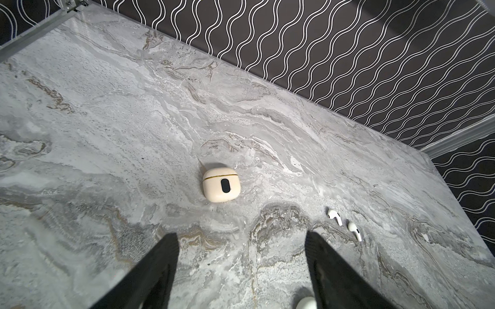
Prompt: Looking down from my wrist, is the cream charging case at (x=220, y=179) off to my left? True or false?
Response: true

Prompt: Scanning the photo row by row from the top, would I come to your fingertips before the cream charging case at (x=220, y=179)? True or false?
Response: False.

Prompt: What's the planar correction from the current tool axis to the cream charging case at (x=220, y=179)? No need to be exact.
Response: Move 29 millimetres left and 61 millimetres down.

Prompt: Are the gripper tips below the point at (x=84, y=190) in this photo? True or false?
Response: True.

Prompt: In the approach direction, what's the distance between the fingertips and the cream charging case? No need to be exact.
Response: 135 millimetres from the fingertips.

